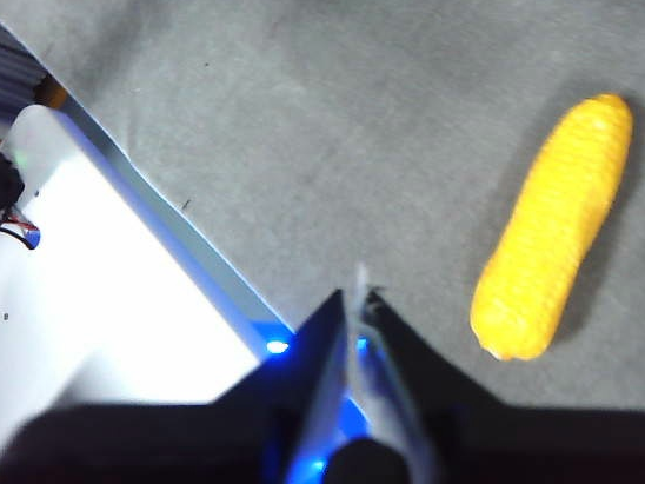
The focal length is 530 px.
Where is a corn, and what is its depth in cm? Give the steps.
Position in the image: (571, 184)
Edges: (494, 356), (610, 94)
Size in the image = √((610 − 494)² + (356 − 94)²) = 287 px
Physical size ≈ 13.7 cm
Distance from the camera = focal length × physical size / size in the image = 530 × 13.7 / 287 = 25.3 cm
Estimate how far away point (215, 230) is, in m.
0.37
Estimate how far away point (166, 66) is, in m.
0.41
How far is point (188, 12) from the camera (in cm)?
40.6
